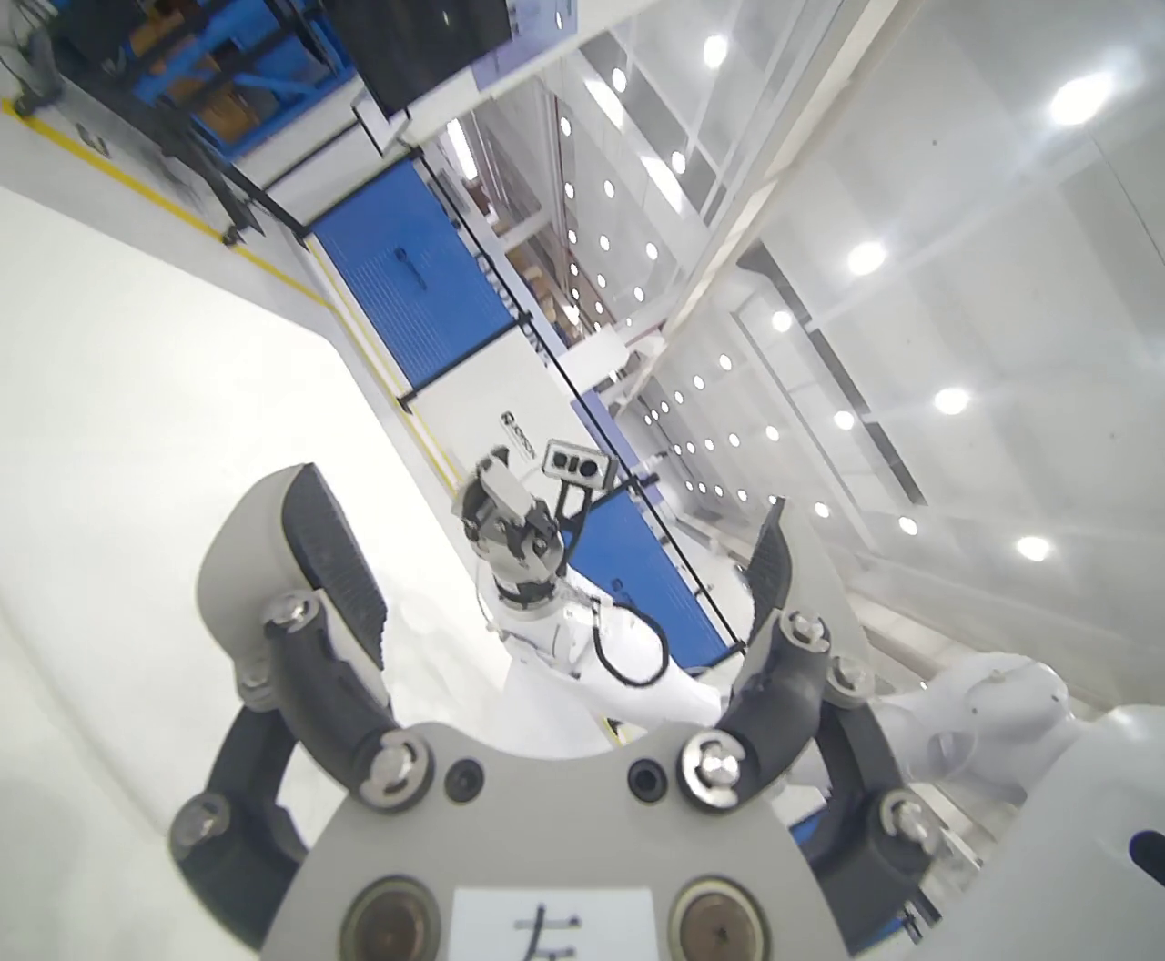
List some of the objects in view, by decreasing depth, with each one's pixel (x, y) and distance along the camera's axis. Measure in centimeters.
- round ceiling light: [1036, 549]; 378.3 cm
- round ceiling light: [952, 401]; 375.0 cm
- round ceiling light: [866, 257]; 369.2 cm
- round ceiling light: [714, 48]; 359.6 cm
- blue partition panel: [617, 551]; 328.6 cm
- blue partition panel: [393, 244]; 322.1 cm
- black monitor: [401, 50]; 193.2 cm

